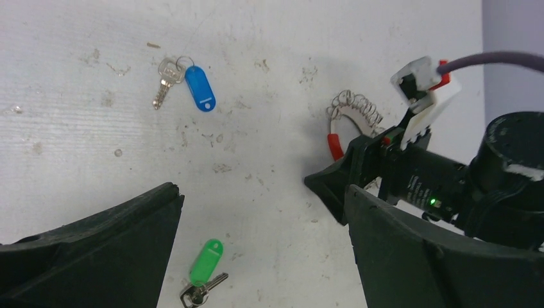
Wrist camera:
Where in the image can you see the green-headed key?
x=207, y=262
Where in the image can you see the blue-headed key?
x=200, y=88
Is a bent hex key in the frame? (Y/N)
N
